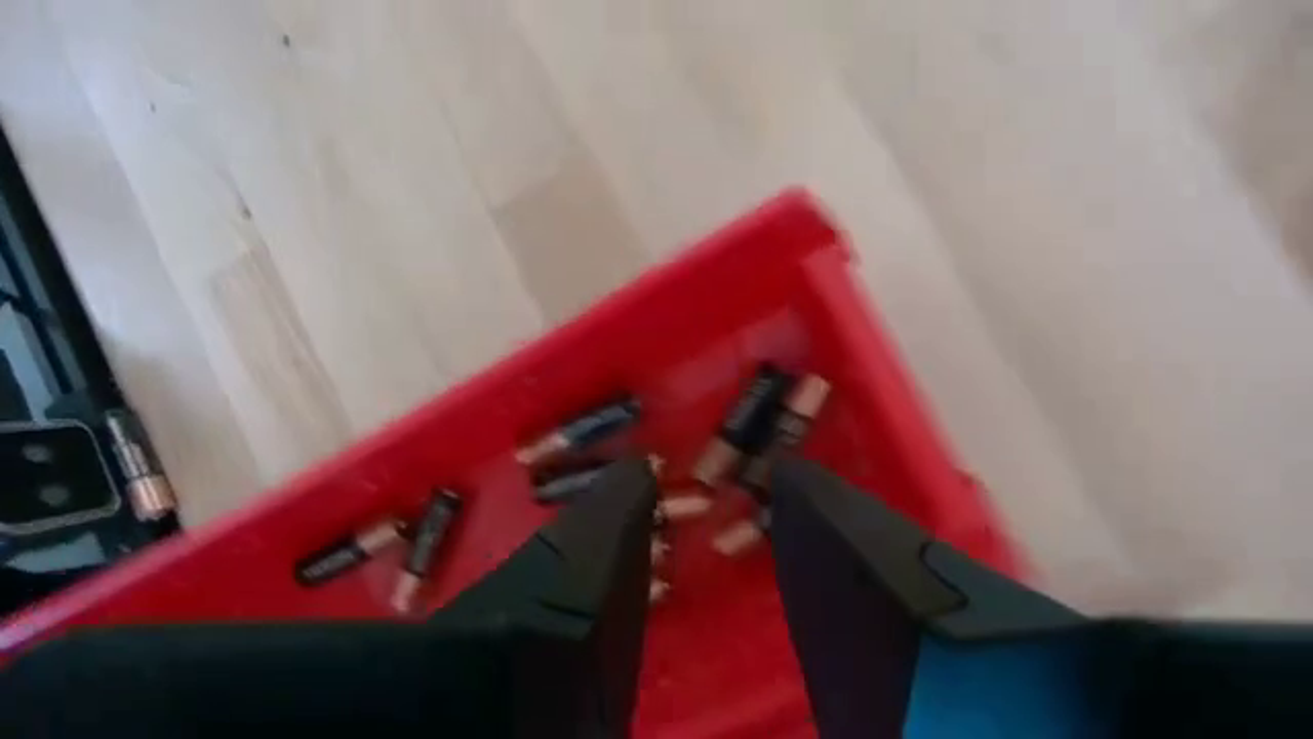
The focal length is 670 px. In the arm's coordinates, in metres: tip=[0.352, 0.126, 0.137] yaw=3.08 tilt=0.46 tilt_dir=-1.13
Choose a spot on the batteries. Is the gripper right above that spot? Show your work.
Batteries: pixel (688, 501)
Spot straight below the gripper: (771, 434)
Offset right in the image ≈ -0.030 m
Offset up in the image ≈ -0.025 m
Image right, in the arm's axes = (cos(yaw), sin(yaw)) = (cos(3.08), sin(3.08)) = (-0.998, 0.062)
Image up, in the arm's axes = (-sin(yaw), cos(yaw)) = (-0.062, -0.998)
Move = offset right · image right + offset up · image up = -0.030 · (-0.998, 0.062) + (-0.025) · (-0.062, -0.998) = (0.031, 0.023) m
New position = tip + move = (0.352, 0.126) + (0.031, 0.023) = (0.383, 0.149) m
Distance to move = √(0.031² + 0.023²) = 0.039 m
Lined up (within 0.02 m)? 0.039 ≥ 0.02, so no
